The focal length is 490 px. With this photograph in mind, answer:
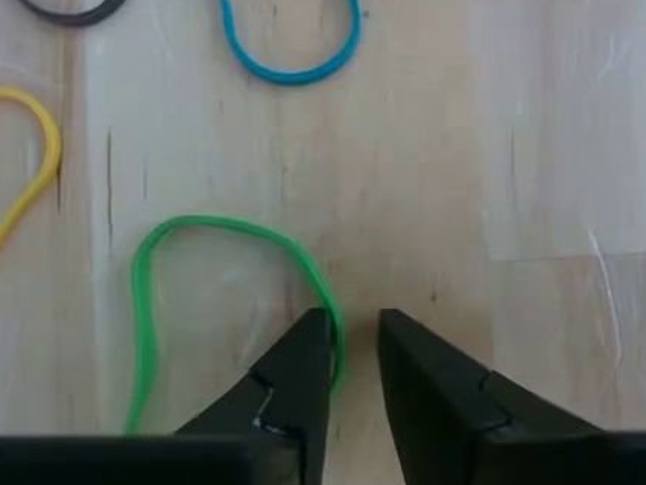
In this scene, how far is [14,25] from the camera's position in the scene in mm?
108

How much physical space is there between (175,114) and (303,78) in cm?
2.8

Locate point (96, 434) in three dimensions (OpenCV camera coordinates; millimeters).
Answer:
(-48, 41, 103)

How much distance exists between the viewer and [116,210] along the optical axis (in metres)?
0.10

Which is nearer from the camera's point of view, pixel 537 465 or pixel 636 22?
pixel 537 465

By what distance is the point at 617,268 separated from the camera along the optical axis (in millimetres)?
99

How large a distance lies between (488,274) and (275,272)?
4.3 centimetres

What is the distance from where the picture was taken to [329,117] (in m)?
0.10

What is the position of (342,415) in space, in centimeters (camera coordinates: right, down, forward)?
(0.4, 3.6, 10.1)

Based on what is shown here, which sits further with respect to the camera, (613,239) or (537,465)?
(613,239)

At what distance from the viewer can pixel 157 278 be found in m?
0.10

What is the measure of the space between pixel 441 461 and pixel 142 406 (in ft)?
0.21

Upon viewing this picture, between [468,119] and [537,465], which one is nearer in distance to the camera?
[537,465]

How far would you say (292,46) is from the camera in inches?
4.12

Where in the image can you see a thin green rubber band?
(215, 285)

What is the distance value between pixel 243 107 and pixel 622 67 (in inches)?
3.06

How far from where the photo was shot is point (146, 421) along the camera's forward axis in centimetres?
10.4

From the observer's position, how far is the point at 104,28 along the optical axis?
0.351 feet
